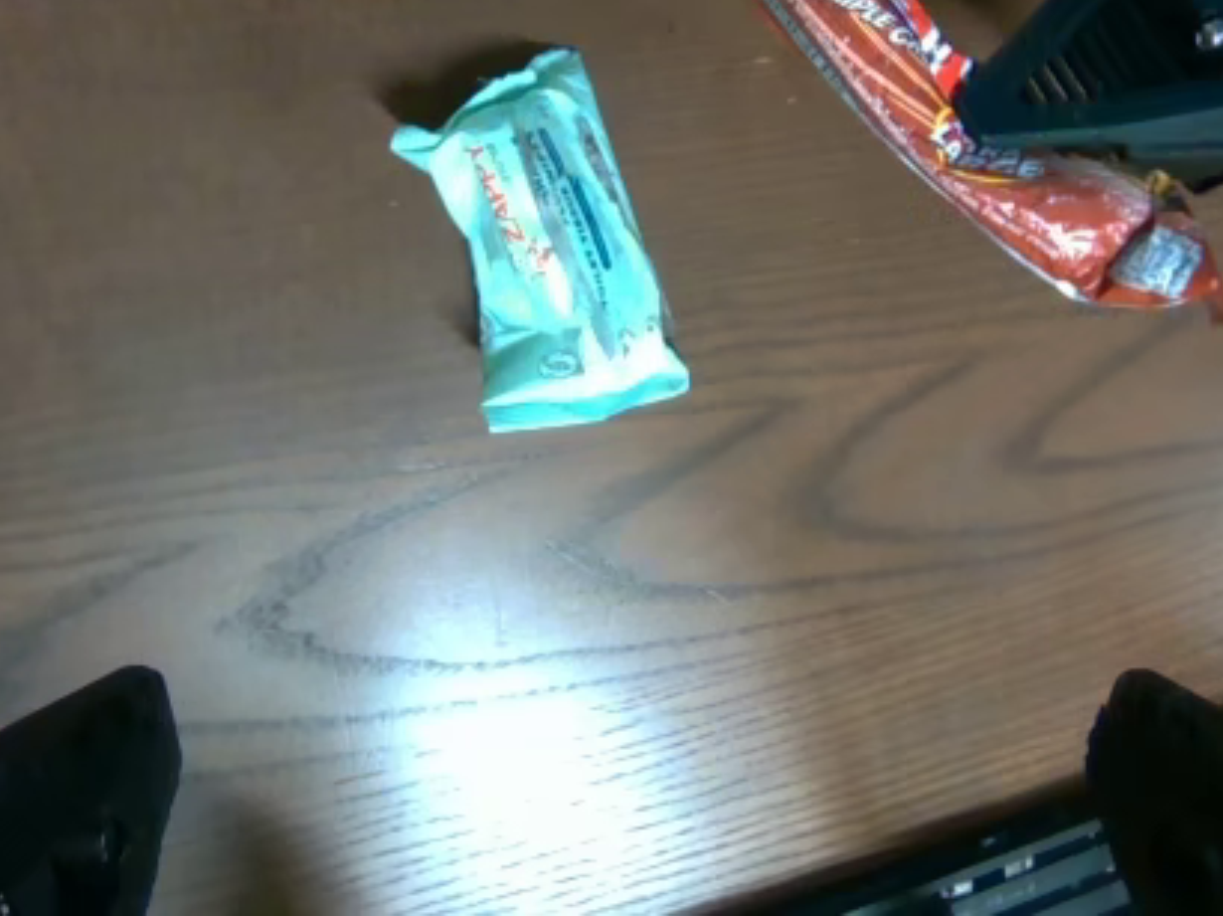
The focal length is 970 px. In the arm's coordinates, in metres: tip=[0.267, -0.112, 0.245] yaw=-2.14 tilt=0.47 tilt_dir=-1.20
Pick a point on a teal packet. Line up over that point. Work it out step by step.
Teal packet: pixel (517, 159)
Spot straight below the gripper: (418, 418)
Gap right in the image: about 0.027 m
Gap up in the image: about 0.085 m
Image right, in the arm's axes = (cos(yaw), sin(yaw)) = (cos(-2.14), sin(-2.14)) = (-0.539, -0.842)
Image up, in the arm's axes = (-sin(yaw), cos(yaw)) = (0.842, -0.539)
Move = gap right * image right + gap up * image up = 0.027 * (-0.539, -0.842) + 0.085 * (0.842, -0.539) = (0.057, -0.069) m
Goal = tip + move = (0.267, -0.112) + (0.057, -0.069) = (0.324, -0.181) m
Distance to move = sqrt(0.057^2 + (-0.069)^2) = 0.089 m
Already lined up (within 0.02 m)? 0.089 >= 0.02, so no
